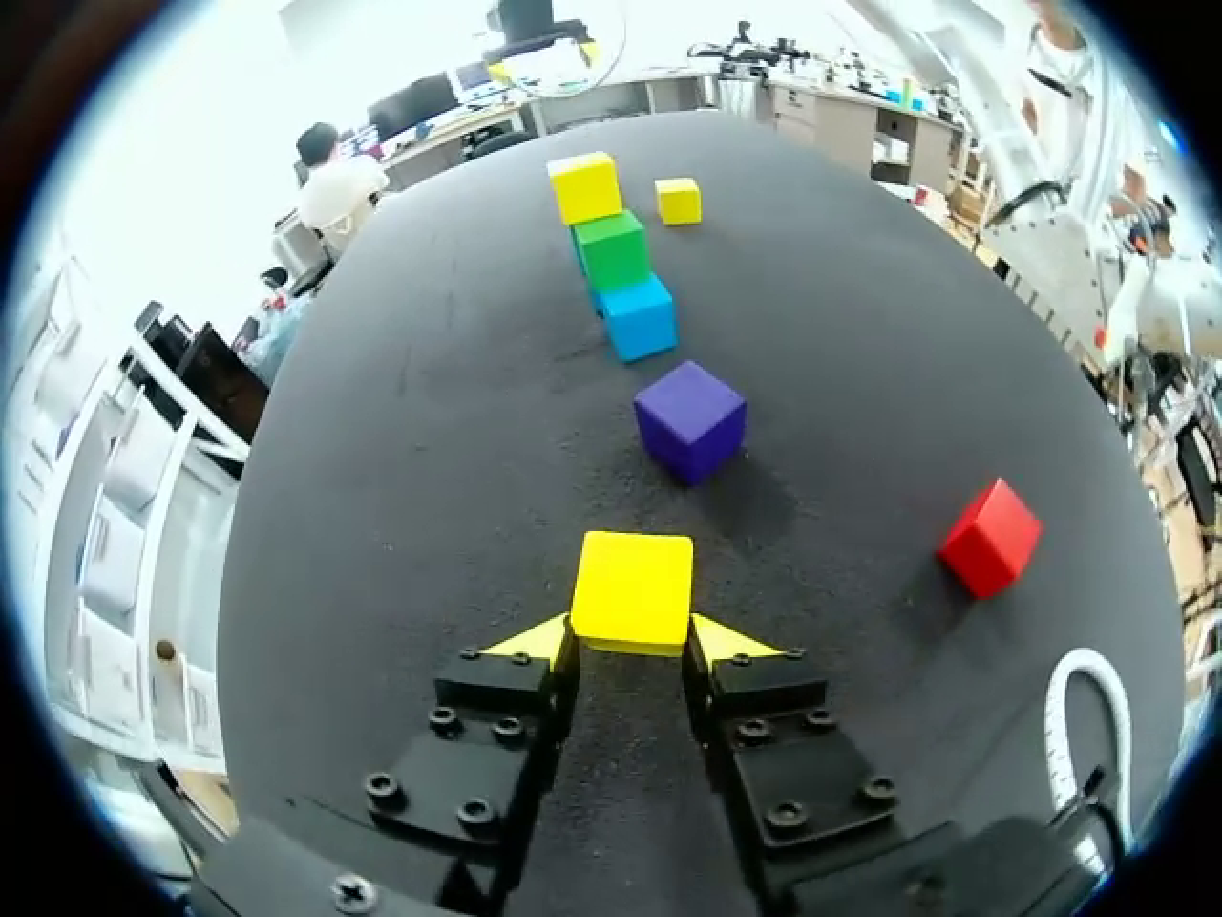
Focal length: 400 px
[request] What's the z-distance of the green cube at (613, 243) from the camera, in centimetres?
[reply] Roughly 16.4 centimetres
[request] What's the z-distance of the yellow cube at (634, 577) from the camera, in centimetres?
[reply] Roughly 10.5 centimetres
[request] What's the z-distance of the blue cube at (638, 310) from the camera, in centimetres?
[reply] Roughly 17.6 centimetres
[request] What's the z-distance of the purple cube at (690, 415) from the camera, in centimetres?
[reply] Roughly 14.2 centimetres
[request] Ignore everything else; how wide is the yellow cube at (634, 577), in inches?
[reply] Roughly 1.2 inches
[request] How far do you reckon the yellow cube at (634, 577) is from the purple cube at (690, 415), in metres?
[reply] Roughly 0.063 metres
